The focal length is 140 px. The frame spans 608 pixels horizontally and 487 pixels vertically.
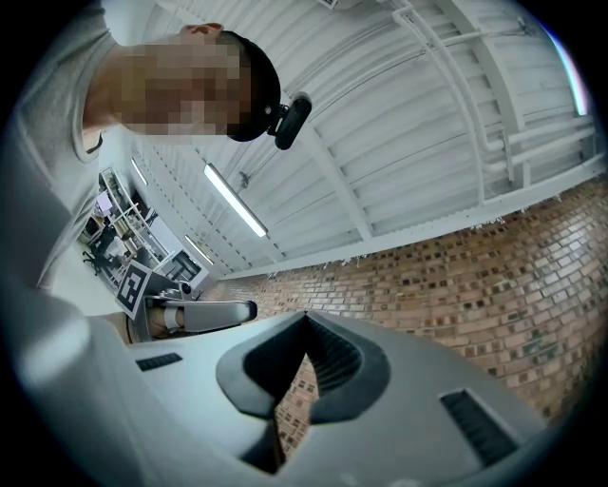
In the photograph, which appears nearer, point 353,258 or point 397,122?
point 397,122

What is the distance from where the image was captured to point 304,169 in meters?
1.437

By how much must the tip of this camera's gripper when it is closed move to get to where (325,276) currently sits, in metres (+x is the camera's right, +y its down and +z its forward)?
(0.211, 0.312, 1.315)

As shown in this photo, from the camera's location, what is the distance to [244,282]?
283.5cm

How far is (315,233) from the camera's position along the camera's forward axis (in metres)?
1.973

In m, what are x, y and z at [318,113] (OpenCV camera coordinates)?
(0.118, -1.115, 1.020)

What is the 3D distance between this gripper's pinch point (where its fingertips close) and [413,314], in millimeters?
888

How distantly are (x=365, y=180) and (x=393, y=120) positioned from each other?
584 millimetres

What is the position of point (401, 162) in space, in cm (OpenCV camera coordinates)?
(82.9, -67.5, 101.4)

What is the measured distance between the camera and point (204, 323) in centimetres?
11.9

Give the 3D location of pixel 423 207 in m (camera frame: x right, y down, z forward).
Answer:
(1.158, -0.319, 1.160)

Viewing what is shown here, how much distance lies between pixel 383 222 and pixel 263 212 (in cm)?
164.6

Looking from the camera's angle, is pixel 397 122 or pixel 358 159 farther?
pixel 358 159

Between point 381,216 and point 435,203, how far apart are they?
0.564m

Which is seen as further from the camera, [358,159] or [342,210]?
[342,210]

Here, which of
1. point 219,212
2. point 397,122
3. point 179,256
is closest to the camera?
point 397,122

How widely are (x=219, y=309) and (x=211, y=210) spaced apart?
10.646 ft

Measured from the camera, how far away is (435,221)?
0.986 metres

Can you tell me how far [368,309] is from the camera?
2.816 feet

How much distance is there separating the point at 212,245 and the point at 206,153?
2931 mm

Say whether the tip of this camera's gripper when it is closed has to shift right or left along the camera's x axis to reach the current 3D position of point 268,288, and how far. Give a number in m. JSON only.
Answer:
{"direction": "left", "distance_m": 0.528}

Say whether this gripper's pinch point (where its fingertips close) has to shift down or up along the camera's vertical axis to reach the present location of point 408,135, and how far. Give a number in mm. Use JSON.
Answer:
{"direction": "up", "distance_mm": 896}

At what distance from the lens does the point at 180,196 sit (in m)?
2.902

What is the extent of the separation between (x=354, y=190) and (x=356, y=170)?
0.205 metres

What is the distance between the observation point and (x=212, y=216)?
2808 mm

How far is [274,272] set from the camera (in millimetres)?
2295

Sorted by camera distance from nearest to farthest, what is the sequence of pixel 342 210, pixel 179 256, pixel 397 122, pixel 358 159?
1. pixel 397 122
2. pixel 358 159
3. pixel 342 210
4. pixel 179 256
